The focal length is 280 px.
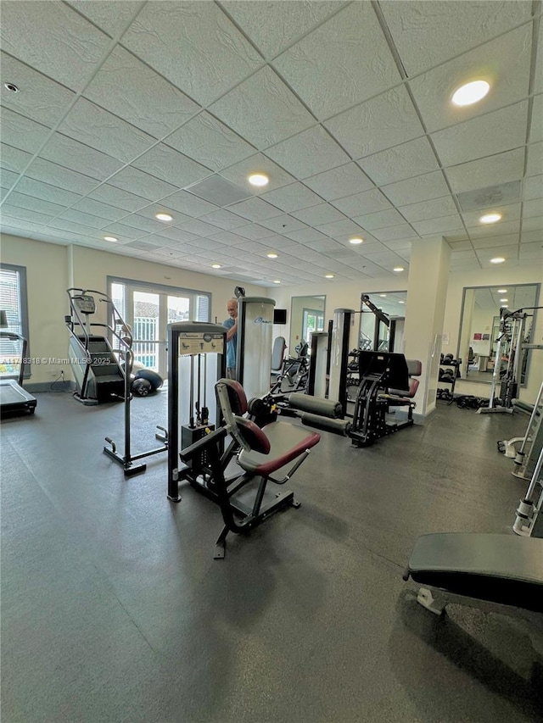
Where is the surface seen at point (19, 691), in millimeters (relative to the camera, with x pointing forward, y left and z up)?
(1059, 941, -1231)

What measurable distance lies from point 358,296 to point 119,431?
698cm

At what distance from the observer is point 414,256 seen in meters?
4.75

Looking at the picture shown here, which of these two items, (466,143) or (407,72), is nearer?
(407,72)

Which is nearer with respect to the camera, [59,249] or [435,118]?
[435,118]

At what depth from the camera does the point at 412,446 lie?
3.76 metres

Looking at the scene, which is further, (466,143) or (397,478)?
(397,478)

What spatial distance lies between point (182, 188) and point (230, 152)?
990mm

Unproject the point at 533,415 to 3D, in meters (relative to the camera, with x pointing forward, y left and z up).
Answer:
(3.11, -2.87, -0.60)

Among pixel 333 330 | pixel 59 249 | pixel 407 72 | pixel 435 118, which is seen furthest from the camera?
pixel 59 249

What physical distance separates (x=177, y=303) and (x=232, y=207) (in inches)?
176

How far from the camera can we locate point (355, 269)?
22.9 feet

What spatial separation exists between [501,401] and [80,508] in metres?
7.39

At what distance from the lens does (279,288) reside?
33.2ft

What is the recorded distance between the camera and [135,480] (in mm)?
2619

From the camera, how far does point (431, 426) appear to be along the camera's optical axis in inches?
184

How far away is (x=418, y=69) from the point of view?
5.48 ft

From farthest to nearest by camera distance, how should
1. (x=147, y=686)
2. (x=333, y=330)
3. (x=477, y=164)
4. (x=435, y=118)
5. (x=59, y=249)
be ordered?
(x=59, y=249)
(x=333, y=330)
(x=477, y=164)
(x=435, y=118)
(x=147, y=686)

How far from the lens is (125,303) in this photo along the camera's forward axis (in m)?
6.69

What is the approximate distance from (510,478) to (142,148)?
479 cm

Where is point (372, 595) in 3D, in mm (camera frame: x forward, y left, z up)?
(1521, -543, -1255)

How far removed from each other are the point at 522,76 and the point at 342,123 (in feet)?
3.48

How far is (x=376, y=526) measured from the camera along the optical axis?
2.09 metres
